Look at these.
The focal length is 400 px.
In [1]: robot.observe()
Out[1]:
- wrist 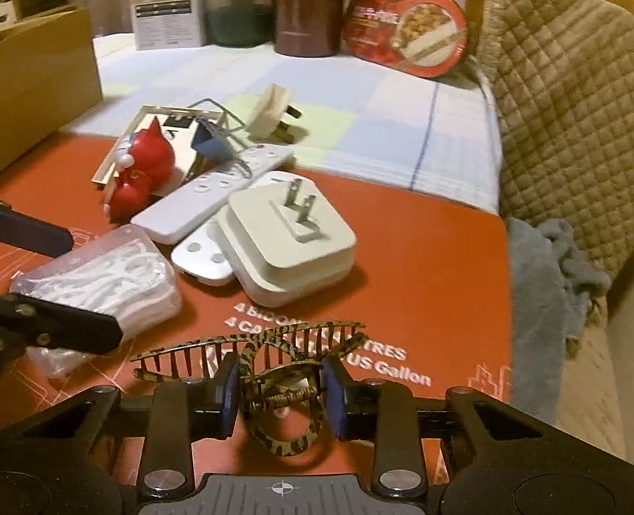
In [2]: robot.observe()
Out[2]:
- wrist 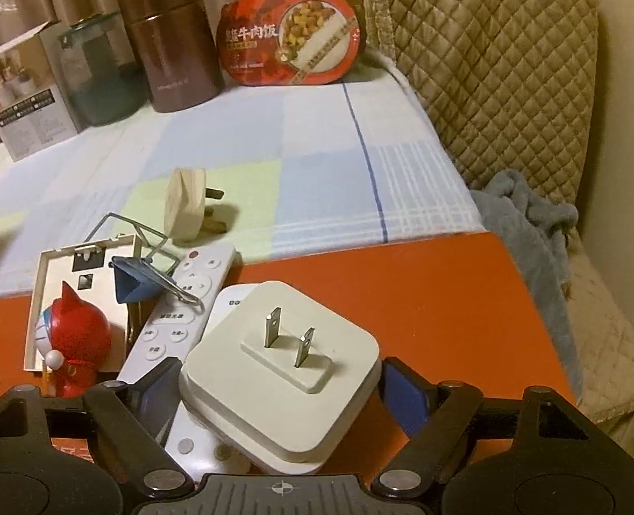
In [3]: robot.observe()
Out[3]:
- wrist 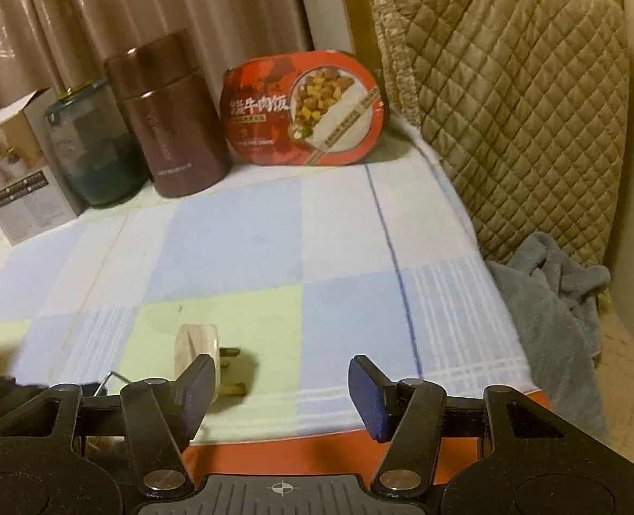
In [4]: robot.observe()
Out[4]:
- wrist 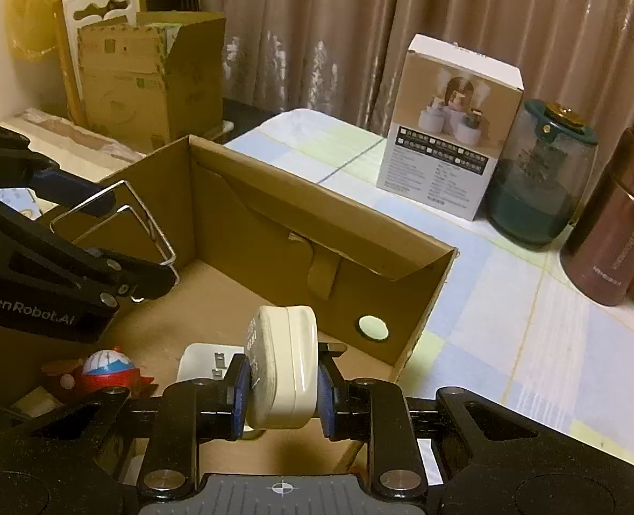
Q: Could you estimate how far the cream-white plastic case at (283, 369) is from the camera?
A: 12.9cm
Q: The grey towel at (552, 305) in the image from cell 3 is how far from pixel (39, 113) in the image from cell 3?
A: 71.6cm
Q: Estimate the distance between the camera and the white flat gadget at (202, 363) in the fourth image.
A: 25.9cm
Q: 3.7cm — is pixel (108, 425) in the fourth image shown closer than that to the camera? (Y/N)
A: N
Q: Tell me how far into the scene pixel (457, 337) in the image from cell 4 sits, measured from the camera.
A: 34.8cm
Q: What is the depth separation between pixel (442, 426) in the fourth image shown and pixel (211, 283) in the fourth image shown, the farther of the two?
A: 26.8cm
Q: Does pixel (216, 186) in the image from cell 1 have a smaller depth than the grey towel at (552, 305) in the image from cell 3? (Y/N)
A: Y
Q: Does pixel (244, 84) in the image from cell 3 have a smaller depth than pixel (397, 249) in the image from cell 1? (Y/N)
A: N
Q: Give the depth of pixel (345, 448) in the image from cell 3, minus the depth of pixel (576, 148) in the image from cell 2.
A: -40.0cm
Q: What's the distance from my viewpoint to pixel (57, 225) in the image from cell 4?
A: 20.9cm
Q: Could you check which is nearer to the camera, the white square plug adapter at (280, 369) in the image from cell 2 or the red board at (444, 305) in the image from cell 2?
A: the white square plug adapter
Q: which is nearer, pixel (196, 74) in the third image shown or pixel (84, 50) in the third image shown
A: pixel (196, 74) in the third image shown
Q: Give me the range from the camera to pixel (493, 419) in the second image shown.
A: 8.4cm
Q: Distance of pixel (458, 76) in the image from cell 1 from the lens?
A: 54.3cm
